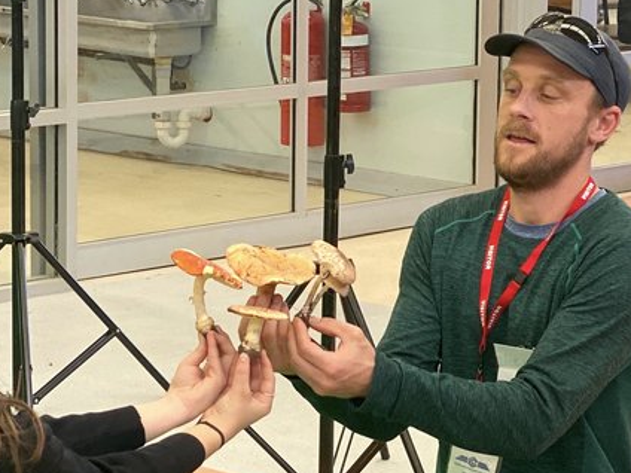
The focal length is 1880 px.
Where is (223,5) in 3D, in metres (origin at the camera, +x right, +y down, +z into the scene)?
(-0.34, -0.87, 7.12)

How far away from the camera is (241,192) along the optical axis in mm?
7306

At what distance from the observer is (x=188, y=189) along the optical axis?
718cm

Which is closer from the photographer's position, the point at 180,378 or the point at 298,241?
the point at 180,378

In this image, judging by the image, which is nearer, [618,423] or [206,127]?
[618,423]

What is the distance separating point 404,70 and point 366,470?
131 inches

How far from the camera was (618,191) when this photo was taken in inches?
338

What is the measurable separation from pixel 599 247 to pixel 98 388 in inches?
111

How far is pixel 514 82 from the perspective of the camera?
2963 millimetres

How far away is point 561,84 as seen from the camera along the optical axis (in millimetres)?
2923

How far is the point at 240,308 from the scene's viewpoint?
252 centimetres

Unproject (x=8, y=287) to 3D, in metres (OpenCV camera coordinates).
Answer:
(-1.07, 0.18, 6.60)

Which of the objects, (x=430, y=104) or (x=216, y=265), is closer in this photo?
(x=216, y=265)

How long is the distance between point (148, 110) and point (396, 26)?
4.53ft

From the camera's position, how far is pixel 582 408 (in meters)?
2.70

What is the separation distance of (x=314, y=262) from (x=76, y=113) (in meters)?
3.99

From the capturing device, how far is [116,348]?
19.2ft

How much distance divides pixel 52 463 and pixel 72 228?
15.1 feet

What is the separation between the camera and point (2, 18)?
6452 millimetres

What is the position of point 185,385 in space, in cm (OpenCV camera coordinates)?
(-18, 20, 255)

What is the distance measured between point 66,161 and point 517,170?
3.96 metres
